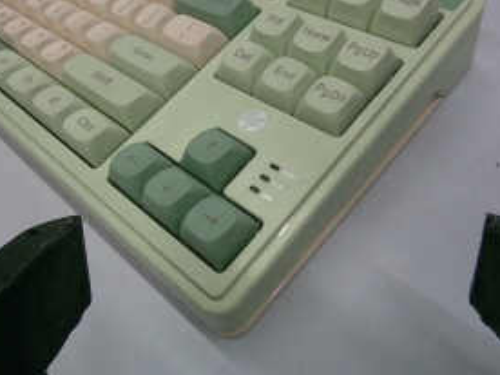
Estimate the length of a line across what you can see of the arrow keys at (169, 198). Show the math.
Physical span ≈ 1.6 cm
Endpoints: (155, 216), (189, 176)
Span in the image = √((189 − 155)² + (216 − 176)²) = 52 px
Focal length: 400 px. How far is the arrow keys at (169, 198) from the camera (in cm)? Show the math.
Distance = focal length × physical span / span in the image = 400 × 1.6 / 52 = 12.3 cm
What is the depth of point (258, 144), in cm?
13.1
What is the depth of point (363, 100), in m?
0.13
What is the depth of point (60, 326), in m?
0.08
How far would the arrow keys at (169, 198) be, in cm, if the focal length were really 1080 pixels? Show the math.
Distance = focal length × physical span / span in the image = 1080 × 1.6 / 52 = 33.2 cm
